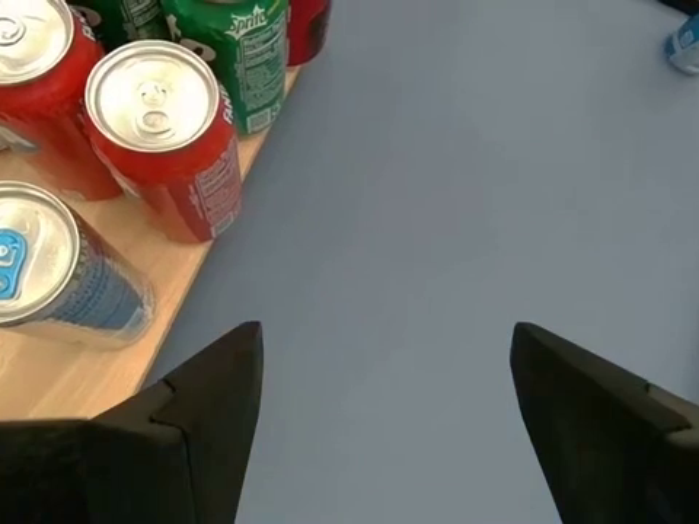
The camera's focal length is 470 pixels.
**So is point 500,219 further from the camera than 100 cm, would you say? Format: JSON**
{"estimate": false}

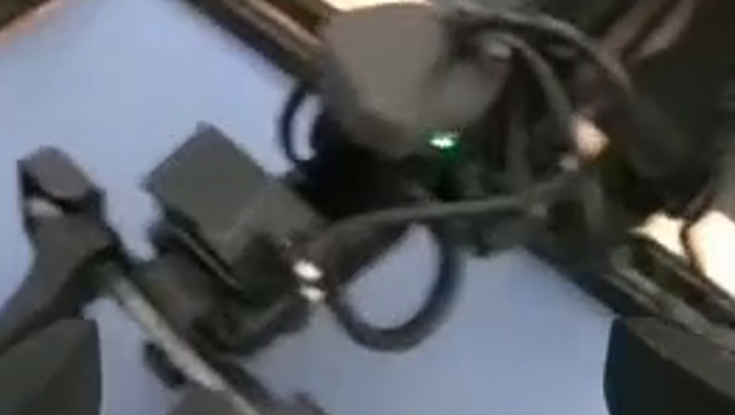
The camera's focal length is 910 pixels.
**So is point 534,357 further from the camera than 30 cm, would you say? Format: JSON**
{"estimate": true}

